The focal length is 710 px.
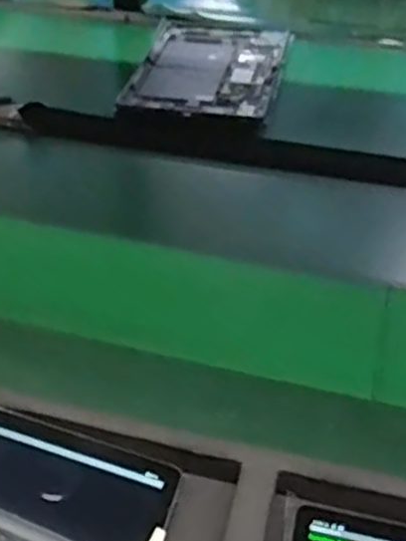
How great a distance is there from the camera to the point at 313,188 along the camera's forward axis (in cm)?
76.3

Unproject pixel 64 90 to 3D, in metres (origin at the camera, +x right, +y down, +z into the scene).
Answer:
(-0.220, -0.281, 1.148)

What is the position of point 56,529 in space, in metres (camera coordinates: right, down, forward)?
(-0.082, 0.144, 0.380)

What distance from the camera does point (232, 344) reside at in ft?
1.773

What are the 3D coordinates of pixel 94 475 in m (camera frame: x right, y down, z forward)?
(-0.065, 0.122, 0.411)

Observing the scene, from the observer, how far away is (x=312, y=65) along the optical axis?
3.092 feet

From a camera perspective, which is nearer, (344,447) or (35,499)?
(35,499)

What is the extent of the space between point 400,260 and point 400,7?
60.2cm

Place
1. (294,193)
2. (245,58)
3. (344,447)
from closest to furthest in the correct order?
(344,447) < (294,193) < (245,58)

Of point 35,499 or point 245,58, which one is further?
point 245,58

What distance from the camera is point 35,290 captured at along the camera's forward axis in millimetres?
566

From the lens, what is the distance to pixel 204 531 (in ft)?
1.306

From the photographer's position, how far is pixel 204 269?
0.586 metres

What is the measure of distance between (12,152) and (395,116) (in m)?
0.480

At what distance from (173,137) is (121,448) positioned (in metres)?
0.447

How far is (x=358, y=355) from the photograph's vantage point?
0.536m

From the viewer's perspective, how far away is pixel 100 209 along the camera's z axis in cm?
76.4

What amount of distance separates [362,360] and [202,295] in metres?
0.131

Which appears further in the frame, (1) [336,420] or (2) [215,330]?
(2) [215,330]

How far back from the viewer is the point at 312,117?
0.940 metres

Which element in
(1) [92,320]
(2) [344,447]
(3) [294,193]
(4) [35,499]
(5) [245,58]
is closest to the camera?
(4) [35,499]

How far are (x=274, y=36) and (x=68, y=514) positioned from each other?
0.740 m

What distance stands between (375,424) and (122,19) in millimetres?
778
